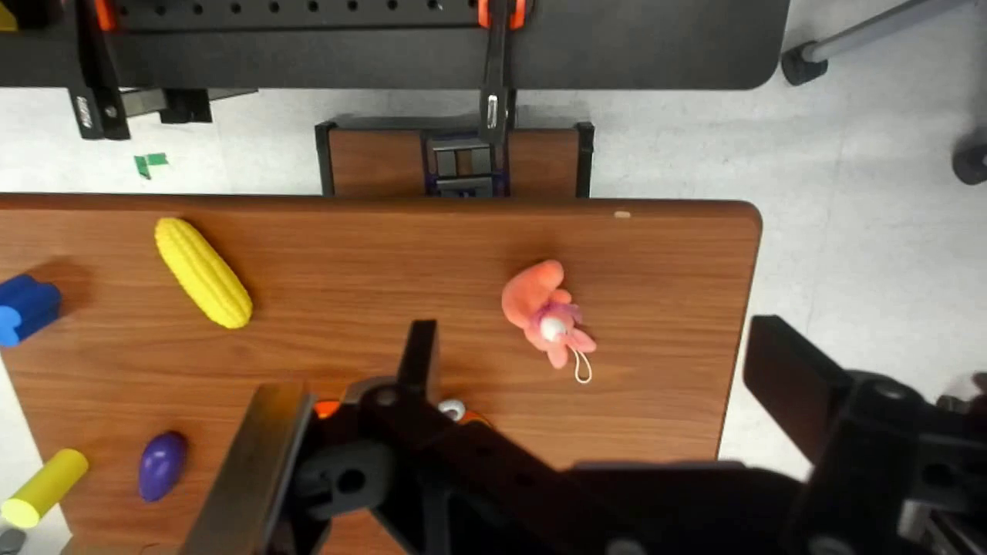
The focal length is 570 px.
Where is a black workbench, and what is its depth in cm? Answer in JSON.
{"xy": [655, 46], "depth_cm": 35.2}
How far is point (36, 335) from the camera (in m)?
0.47
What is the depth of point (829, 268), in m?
1.21
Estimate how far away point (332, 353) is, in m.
0.46
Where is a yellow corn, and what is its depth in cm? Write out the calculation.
Pixel: (203, 271)
Edge pixels: (157, 221), (246, 325)
Size in the image = √((246 - 157)² + (325 - 221)²) = 137 px
Real size ≈ 9.7 cm
Distance = focal length × real size / size in the image = 570 × 9.7 / 137 = 40.4 cm
